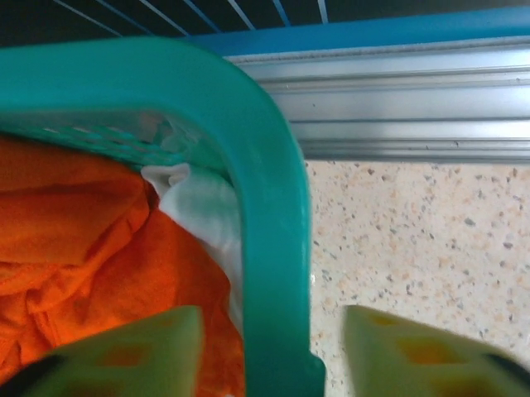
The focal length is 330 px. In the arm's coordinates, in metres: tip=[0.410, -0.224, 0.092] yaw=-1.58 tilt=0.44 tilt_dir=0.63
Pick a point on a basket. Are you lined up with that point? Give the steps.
Basket: pixel (120, 98)
Going straight down, the gripper lands at: (271, 322)
Offset right in the picture ≈ -0.029 m
Offset up in the picture ≈ 0.060 m
Picture right, in the arm's axes = (cos(yaw), sin(yaw)) = (cos(-1.58), sin(-1.58)) = (-0.009, -1.000)
Picture up, in the arm's axes = (-sin(yaw), cos(yaw)) = (1.000, -0.009)
Move = offset right × picture right + offset up × picture up = -0.029 × (-0.009, -1.000) + 0.060 × (1.000, -0.009) = (0.060, 0.028) m
Target = tip + move = (0.410, -0.224) + (0.060, 0.028) = (0.470, -0.196) m
Length of the move = √(0.060² + 0.028²) = 0.066 m
Lined up (within 0.02 m)? 0.066 ≥ 0.02, so no
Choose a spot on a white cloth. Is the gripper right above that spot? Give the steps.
White cloth: pixel (197, 198)
Going straight down, the gripper lands at: (271, 322)
Offset right in the picture ≈ -0.037 m
Offset up in the picture ≈ 0.033 m
Picture right, in the arm's axes = (cos(yaw), sin(yaw)) = (cos(-1.58), sin(-1.58)) = (-0.009, -1.000)
Picture up, in the arm's axes = (-sin(yaw), cos(yaw)) = (1.000, -0.009)
Move = offset right × picture right + offset up × picture up = -0.037 × (-0.009, -1.000) + 0.033 × (1.000, -0.009) = (0.033, 0.037) m
Target = tip + move = (0.410, -0.224) + (0.033, 0.037) = (0.443, -0.187) m
Length of the move = √(0.033² + 0.037²) = 0.050 m
Lined up (within 0.02 m)? 0.050 ≥ 0.02, so no
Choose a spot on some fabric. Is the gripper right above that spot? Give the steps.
Fabric: pixel (94, 260)
Going straight down, the gripper lands at: (271, 322)
Offset right in the picture ≈ -0.085 m
Offset up in the picture ≈ 0.005 m
Picture right, in the arm's axes = (cos(yaw), sin(yaw)) = (cos(-1.58), sin(-1.58)) = (-0.009, -1.000)
Picture up, in the arm's axes = (-sin(yaw), cos(yaw)) = (1.000, -0.009)
Move = offset right × picture right + offset up × picture up = -0.085 × (-0.009, -1.000) + 0.005 × (1.000, -0.009) = (0.006, 0.085) m
Target = tip + move = (0.410, -0.224) + (0.006, 0.085) = (0.416, -0.139) m
Length of the move = √(0.006² + 0.085²) = 0.085 m
Lined up (within 0.02 m)? 0.085 ≥ 0.02, so no
